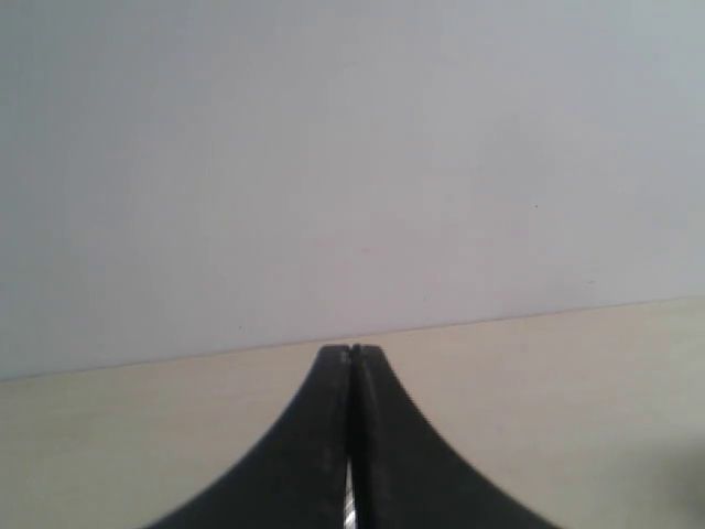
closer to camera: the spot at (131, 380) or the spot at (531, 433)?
The spot at (531, 433)

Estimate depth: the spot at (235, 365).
Roughly 679 mm

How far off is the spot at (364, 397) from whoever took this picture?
Roughly 92 mm

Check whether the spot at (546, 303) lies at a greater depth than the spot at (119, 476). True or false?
True

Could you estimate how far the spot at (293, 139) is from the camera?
Roughly 612 mm

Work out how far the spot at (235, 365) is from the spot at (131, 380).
Roughly 122 mm

